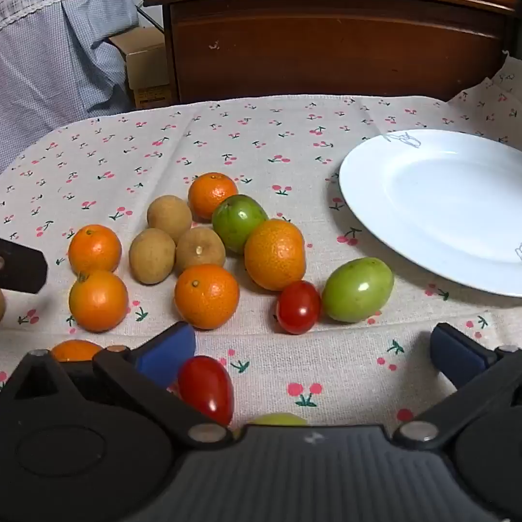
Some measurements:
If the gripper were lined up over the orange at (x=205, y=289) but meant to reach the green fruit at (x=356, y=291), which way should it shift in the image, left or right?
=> right
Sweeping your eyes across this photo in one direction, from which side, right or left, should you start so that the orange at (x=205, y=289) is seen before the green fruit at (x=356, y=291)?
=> left
